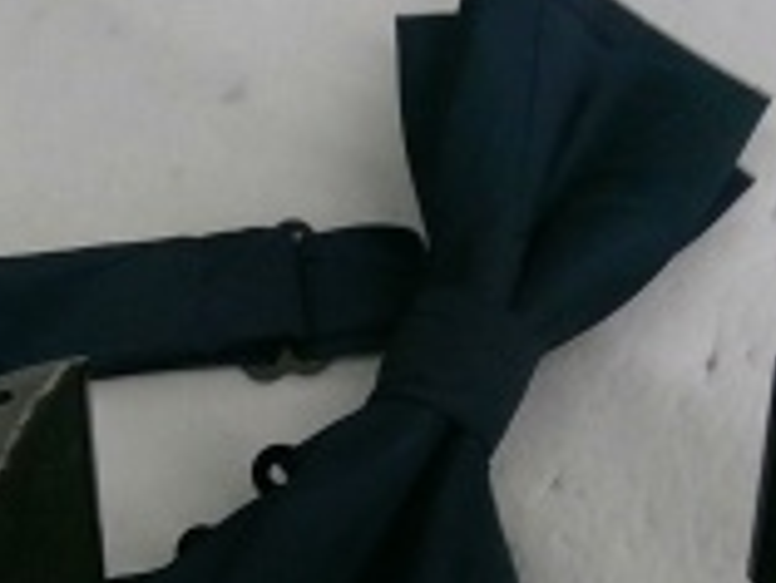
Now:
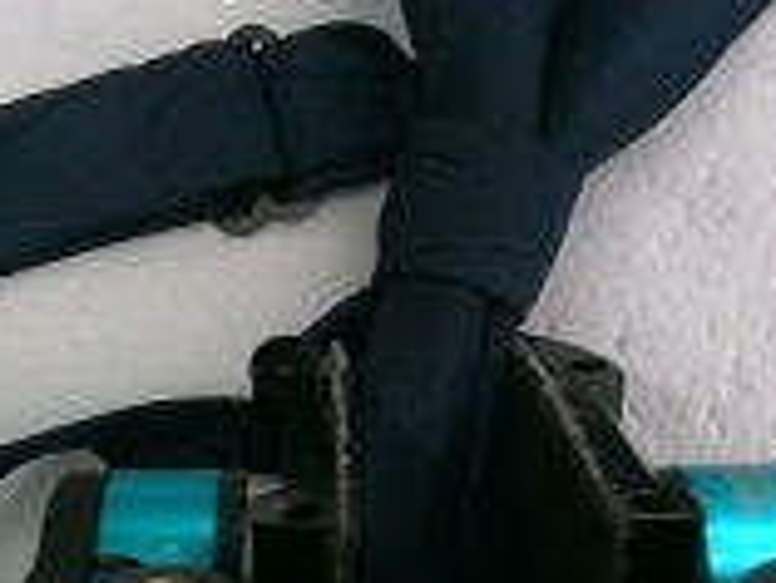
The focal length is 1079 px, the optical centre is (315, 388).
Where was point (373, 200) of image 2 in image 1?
[372, 363]
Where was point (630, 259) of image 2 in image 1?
[564, 418]
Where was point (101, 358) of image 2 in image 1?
[126, 468]
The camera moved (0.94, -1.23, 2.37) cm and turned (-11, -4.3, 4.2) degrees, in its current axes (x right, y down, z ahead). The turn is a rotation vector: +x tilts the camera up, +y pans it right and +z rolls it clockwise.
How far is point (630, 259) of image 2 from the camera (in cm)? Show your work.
Same point in image 1: (564, 418)
Lens distortion: small
With the camera's turn undone = (564, 418) rotated by (11, 4.3, -4.2) degrees = (649, 186)
Disparity in y = 186 - 259 = -73 px
Pixels from centre = 186 - 388 = -202 px
Depth = (focal length * move down - pixels from centre * move ahead) / disparity = (1079 * (-1.23) - (-202) * 2.37) / (-73) = (-1327.17 - (-478.74)) / (-73) = -848.43 / (-73) = 11.6 cm
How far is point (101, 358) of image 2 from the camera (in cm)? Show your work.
Same point in image 1: (126, 468)
Lens distortion: small
With the camera's turn undone = (126, 468) rotated by (11, 4.3, -4.2) degrees = (207, 271)
Disparity in x = 207 - 101 = 106 px
Pixels from centre = 207 - 315 = -108 px
Depth = (focal length * move right - pixels from centre * move ahead) / disparity = (1079 * 0.94 - (-108) * 2.37) / 106 = (1014.26 - (-255.96)) / 106 = 1270.22 / 106 = 12.0 cm
